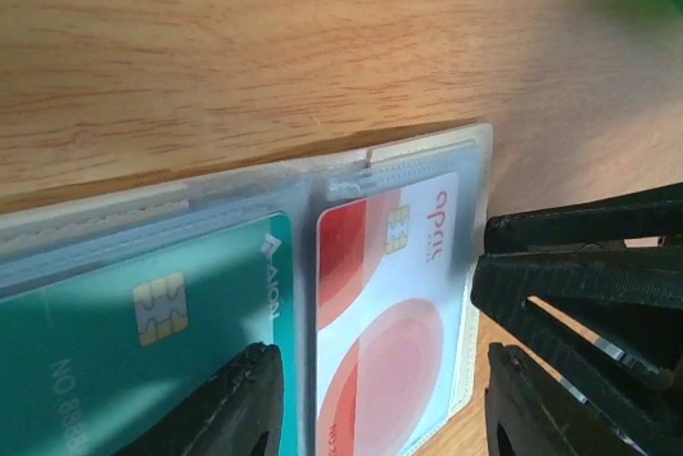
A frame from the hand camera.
Q1. From the camera's view, is the claim 'the teal plastic card at (x=86, y=357) is not right of the white VIP card at (x=389, y=293)' mistaken?
[1] yes
[2] no
A1. [2] no

Q2. Seen from the camera, which direction should I sweep my arm to get from the teal plastic card at (x=86, y=357) over to the white VIP card at (x=389, y=293): left or right?
[1] right
[2] left
A2. [1] right

